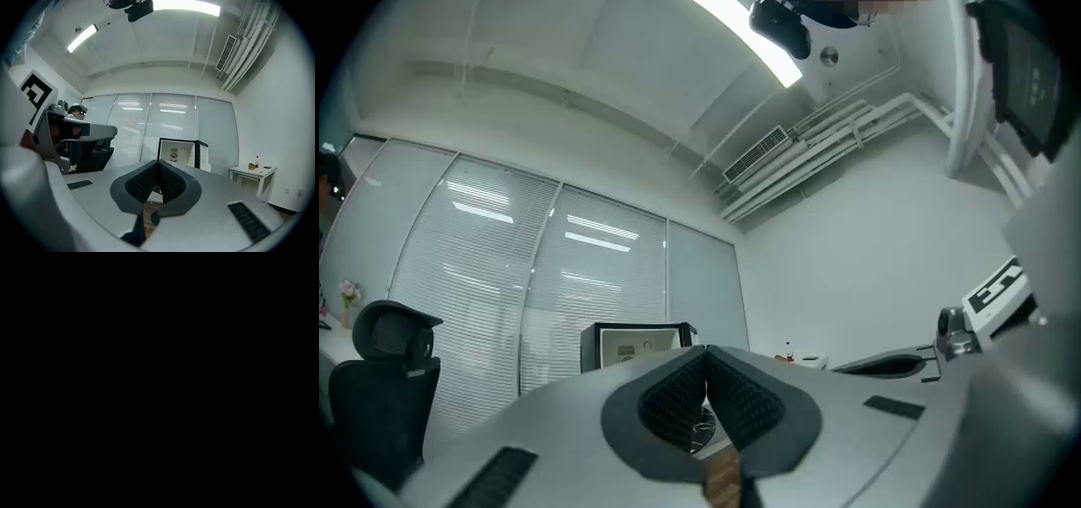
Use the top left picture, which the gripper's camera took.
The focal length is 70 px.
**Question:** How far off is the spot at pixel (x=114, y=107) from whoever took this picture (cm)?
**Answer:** 185.0 cm.

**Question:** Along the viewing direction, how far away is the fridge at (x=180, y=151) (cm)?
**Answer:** 93.9 cm.

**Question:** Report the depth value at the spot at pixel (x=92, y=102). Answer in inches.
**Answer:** 81.2 in.

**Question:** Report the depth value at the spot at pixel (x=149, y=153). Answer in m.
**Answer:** 1.381 m.

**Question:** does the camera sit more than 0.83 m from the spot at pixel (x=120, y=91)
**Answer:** Yes.

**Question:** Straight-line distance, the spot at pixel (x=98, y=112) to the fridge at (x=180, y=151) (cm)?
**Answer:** 240.7 cm.

